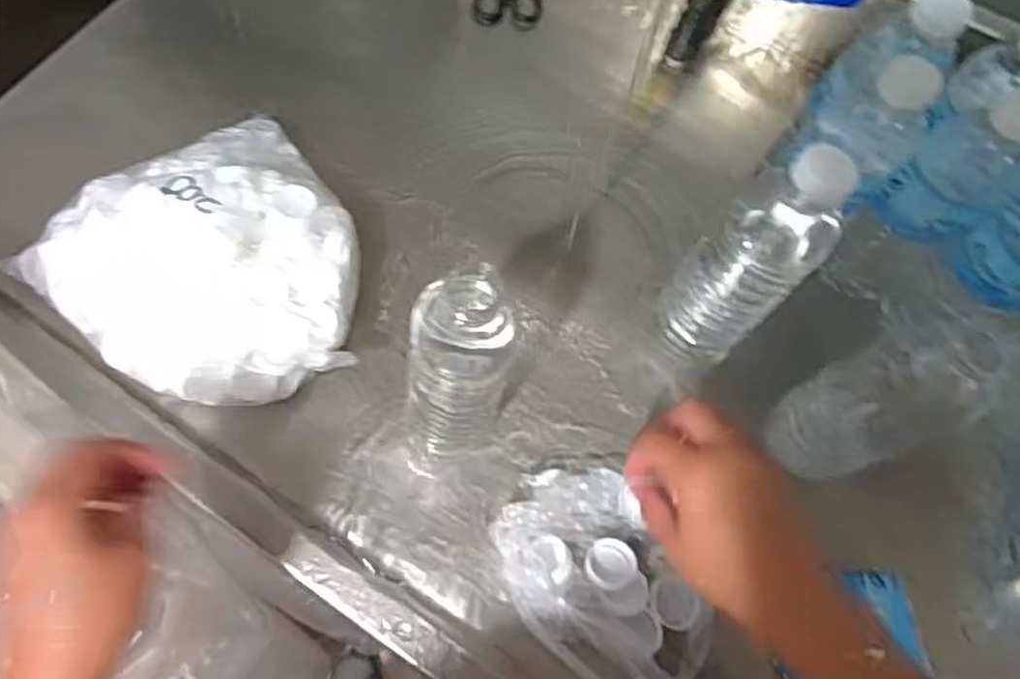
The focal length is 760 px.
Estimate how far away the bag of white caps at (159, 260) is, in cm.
53.5
